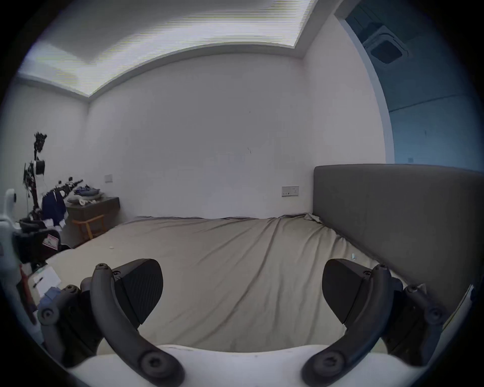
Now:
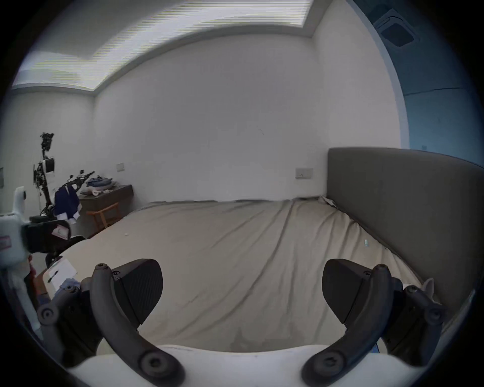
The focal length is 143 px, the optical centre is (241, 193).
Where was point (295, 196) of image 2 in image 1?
[282, 214]
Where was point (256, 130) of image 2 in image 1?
[244, 148]
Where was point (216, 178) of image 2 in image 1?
[203, 195]
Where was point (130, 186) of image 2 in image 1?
[117, 198]
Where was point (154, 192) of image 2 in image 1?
[141, 206]
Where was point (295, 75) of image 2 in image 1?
[284, 95]
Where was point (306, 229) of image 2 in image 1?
[292, 246]
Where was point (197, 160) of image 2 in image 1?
[185, 176]
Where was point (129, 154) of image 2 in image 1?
[119, 166]
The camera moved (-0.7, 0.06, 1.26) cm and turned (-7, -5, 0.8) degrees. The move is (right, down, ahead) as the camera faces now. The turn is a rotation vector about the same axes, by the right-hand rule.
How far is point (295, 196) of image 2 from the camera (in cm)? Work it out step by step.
In image 1: (282, 214)
Lens distortion: small
With the camera's turn undone = (282, 214) rotated by (7, 5, -0.8) degrees = (296, 196)
Disparity in x = 296 - 295 = 1 px, too small to triangulate
Depth ≈ 137.2 cm
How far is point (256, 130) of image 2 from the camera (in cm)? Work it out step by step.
In image 1: (244, 148)
Lens distortion: too large to triangulate
Depth ≈ 123.2 cm
